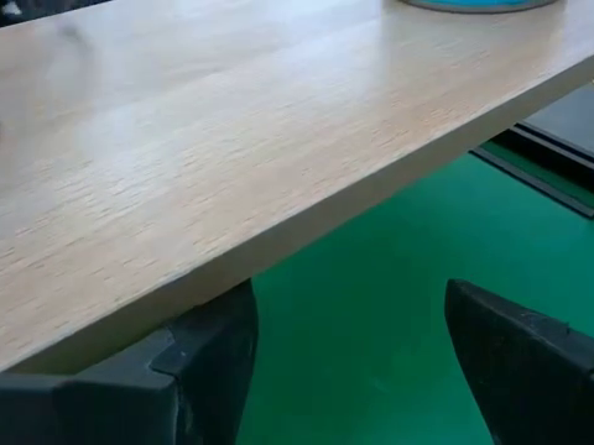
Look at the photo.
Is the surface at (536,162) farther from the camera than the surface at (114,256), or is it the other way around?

surface at (536,162)

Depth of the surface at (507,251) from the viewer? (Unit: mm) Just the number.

257

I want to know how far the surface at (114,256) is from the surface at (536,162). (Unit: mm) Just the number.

330

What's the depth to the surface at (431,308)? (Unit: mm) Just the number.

233

